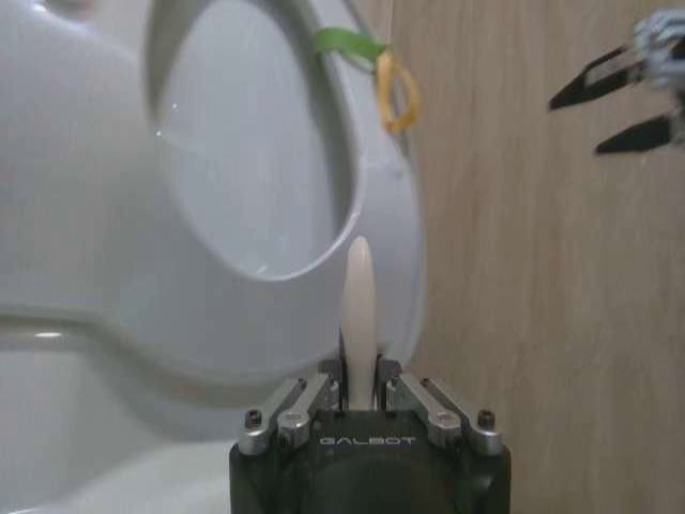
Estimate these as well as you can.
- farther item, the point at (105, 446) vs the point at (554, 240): the point at (554, 240)
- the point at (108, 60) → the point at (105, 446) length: 0.196 meters
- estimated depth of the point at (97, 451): 0.236 meters
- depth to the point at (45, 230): 0.210 meters
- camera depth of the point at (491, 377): 0.585 meters
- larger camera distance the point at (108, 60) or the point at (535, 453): the point at (535, 453)
